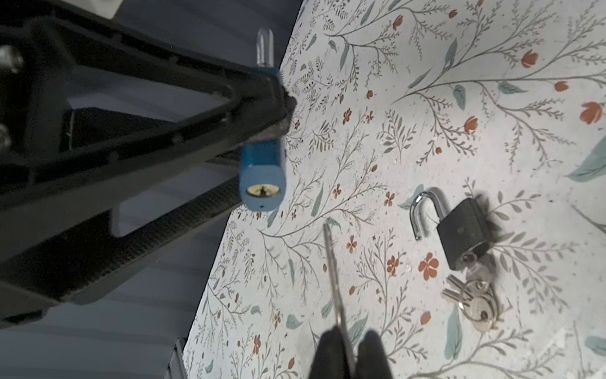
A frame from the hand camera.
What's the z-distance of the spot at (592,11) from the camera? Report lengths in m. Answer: ~0.184 meters.
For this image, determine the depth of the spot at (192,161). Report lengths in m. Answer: ~0.108 meters.
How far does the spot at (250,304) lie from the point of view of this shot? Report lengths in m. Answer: ~0.486 meters.
